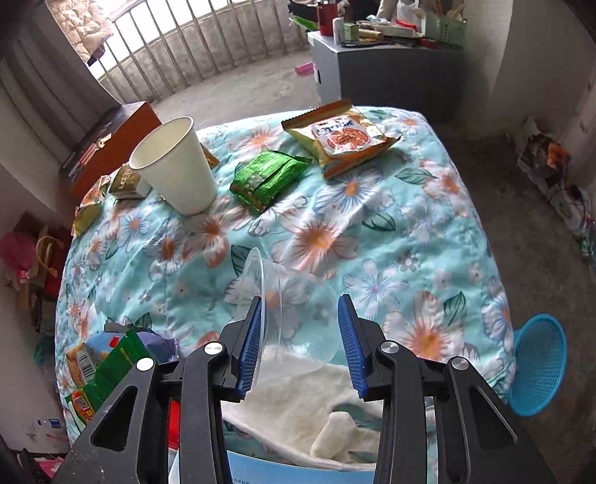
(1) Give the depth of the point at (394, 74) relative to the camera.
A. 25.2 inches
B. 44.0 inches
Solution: A
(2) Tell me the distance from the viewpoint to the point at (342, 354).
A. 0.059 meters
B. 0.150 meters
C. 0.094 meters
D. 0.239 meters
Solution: B
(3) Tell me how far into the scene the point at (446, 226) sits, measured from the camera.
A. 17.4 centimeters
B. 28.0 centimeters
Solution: A
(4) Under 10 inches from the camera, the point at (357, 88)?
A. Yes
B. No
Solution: B
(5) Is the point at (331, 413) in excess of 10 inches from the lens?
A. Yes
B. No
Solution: B
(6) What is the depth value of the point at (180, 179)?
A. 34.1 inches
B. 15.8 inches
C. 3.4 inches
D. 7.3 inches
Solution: D
